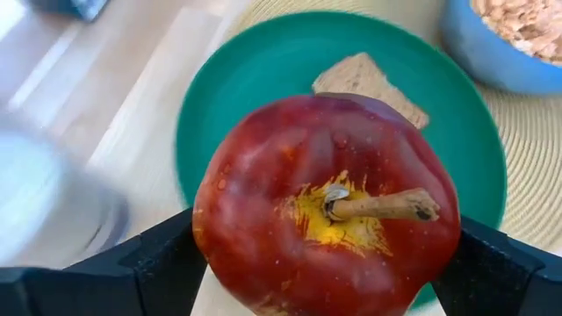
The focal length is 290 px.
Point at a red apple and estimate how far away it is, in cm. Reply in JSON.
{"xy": [311, 257], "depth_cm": 7.5}
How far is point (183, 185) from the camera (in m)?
0.209
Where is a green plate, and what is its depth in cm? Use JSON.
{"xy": [264, 68], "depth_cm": 26.8}
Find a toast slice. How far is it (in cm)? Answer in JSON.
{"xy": [356, 77], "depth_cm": 27.1}
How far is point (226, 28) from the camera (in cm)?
31.3
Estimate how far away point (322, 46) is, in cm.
28.0
